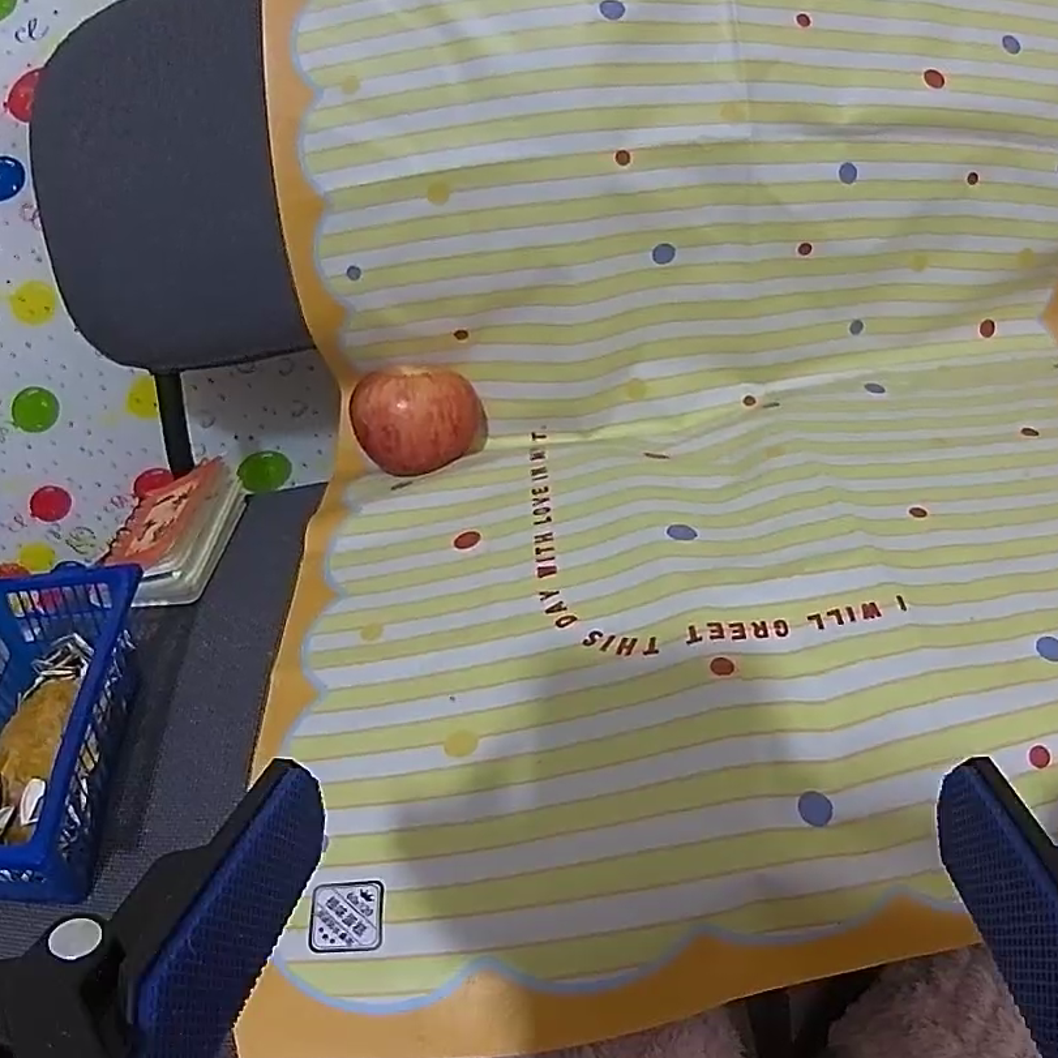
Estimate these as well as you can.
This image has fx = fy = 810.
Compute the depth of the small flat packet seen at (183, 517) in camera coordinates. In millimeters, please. Somewhere near 418 mm.
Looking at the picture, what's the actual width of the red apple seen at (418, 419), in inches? The red apple seen at (418, 419): about 3.3 in.
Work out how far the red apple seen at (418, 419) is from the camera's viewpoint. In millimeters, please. The red apple seen at (418, 419) sits about 465 mm away.
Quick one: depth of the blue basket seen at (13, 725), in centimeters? Depth: 29.6 cm.
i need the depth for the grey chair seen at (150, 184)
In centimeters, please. Around 40.4 cm.
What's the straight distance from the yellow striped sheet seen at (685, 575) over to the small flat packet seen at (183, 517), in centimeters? I'd say 29.0 cm.
